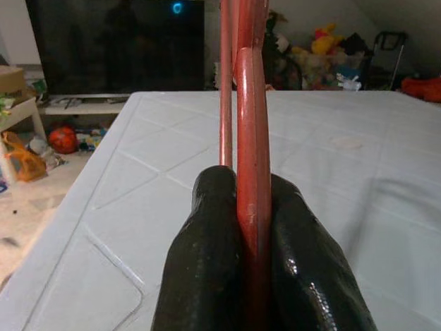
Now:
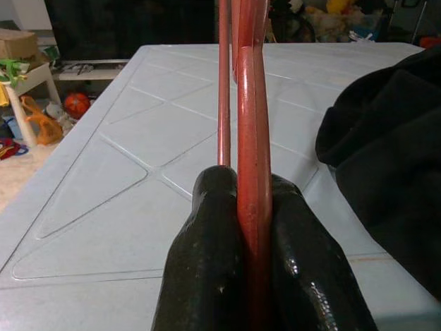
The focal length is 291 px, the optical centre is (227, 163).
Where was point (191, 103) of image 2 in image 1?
[188, 180]
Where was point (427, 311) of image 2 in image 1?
out of view
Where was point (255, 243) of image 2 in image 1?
on the gripper
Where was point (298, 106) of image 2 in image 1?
[302, 183]
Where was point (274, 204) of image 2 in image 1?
on the gripper
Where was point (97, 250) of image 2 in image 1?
out of view
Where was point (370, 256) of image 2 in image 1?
out of view
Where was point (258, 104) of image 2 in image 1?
on the gripper
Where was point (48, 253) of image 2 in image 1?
out of view
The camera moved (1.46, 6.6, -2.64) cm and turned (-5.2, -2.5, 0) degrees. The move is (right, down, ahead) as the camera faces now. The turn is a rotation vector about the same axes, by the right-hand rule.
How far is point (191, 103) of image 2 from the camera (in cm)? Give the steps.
Same point in image 1: (188, 180)
Lens distortion: small
Without the rotation = (188, 180) rotated by (5.2, 2.5, 0) degrees = (201, 154)
Shift in y = 154 - 103 = 51 px
Pixels from centre = 154 - 163 = -9 px
Depth = (focal length * move down - pixels from centre * move ahead) / shift = (291 * 6.6 - (-9) * (-2.64)) / 51 = (1920.6 - 23.76) / 51 = 1896.84 / 51 = 37.2 cm
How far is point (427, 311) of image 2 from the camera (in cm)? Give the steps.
Same point in image 1: out of view, so can't triangulate
Estimated depth ~ 13.4 cm
